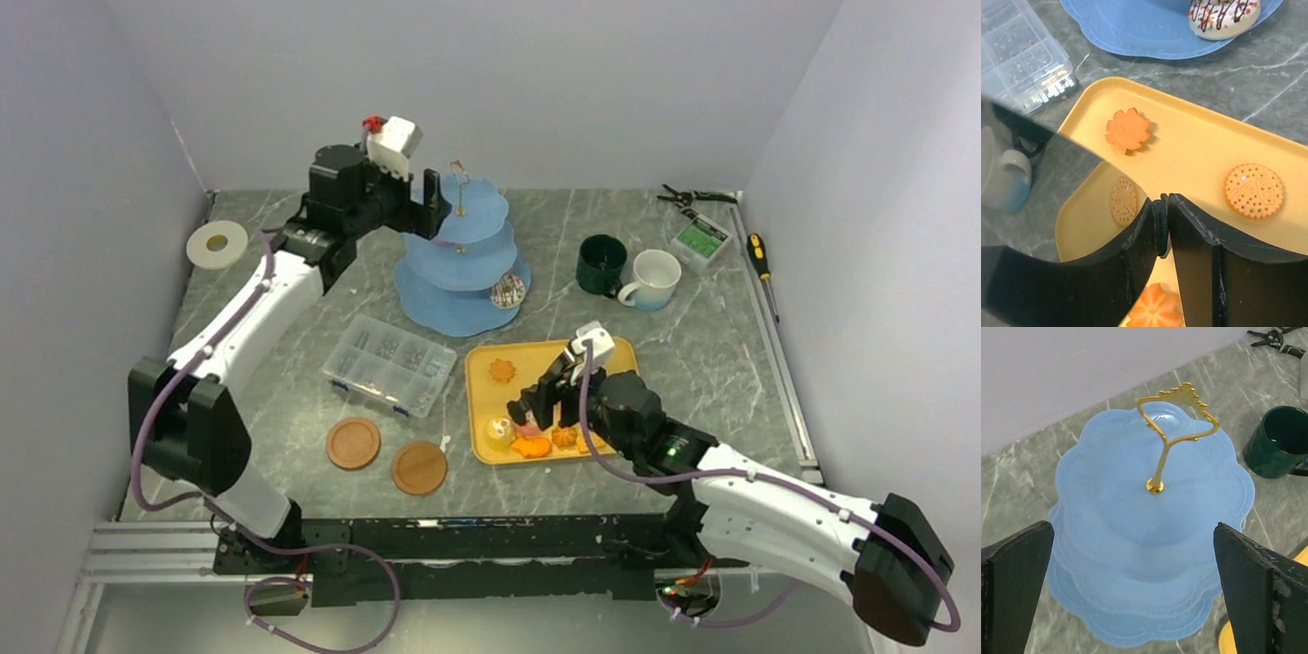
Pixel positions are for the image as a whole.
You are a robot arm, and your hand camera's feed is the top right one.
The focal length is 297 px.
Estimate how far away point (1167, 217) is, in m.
0.121
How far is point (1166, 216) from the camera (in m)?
0.122
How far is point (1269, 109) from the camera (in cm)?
28.5
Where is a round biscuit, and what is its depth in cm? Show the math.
Position in the image: (1254, 191)
Edge pixels: (1224, 181), (1282, 200)
Size in the image = √((1282 - 1224)² + (200 - 181)²) = 61 px
Actual size ≈ 4.8 cm
Depth = focal length · actual size / size in the image = 297 · 4.8 / 61 = 23.4 cm
